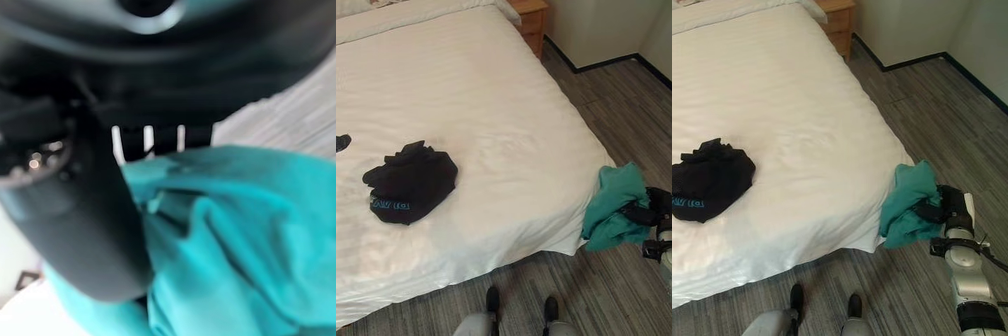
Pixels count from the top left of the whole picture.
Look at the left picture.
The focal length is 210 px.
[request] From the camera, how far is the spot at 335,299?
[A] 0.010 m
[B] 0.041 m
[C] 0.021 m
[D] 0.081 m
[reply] D
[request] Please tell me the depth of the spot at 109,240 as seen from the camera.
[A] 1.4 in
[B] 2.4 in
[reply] B
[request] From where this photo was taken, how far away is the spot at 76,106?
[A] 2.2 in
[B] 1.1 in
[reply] A
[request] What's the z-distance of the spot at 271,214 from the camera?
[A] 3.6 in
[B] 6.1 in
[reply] A
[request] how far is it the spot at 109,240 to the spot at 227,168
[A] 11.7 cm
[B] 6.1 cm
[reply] B
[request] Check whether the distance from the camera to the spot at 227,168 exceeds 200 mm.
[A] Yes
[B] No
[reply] B
